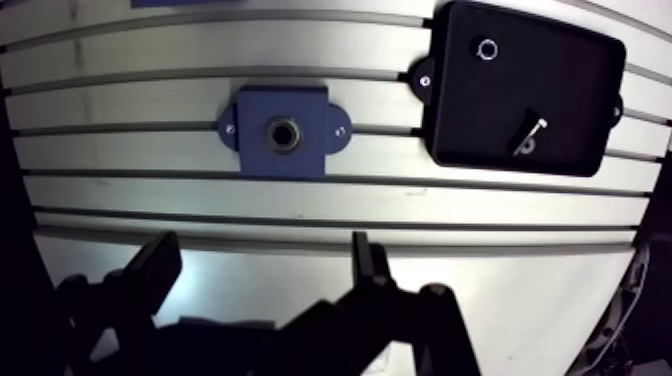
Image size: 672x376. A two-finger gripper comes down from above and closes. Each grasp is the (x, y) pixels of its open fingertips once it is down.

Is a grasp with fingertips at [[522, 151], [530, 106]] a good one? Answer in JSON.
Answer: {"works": false, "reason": "slips"}

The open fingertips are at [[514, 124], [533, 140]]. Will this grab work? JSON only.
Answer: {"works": true}

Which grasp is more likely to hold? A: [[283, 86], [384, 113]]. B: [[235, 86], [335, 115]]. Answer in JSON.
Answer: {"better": "B", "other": "finger_hits_object"}

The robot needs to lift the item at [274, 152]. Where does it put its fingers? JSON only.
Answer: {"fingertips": [[234, 126], [336, 128]]}

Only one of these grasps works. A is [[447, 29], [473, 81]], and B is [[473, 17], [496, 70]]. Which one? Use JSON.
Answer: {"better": "B", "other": "misses"}

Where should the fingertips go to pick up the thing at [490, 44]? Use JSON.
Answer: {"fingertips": [[473, 69], [486, 23]]}

